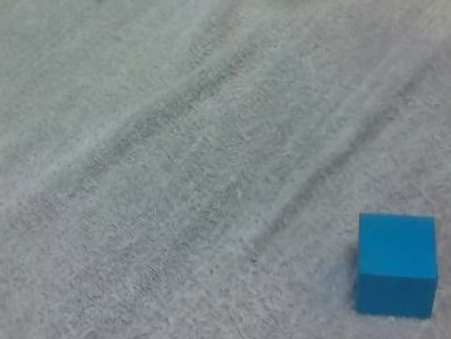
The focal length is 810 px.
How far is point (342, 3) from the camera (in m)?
0.623
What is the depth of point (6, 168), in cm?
54.5
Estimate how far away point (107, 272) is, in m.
0.477
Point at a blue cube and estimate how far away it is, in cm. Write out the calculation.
Pixel: (396, 256)
Endpoints: (395, 315), (399, 215)
Size in pixels = √((399 - 395)² + (315 - 215)²) = 100 px
True size ≈ 5.3 cm
Depth = focal length × true size / size in pixels = 810 × 5.3 / 100 = 42.9 cm
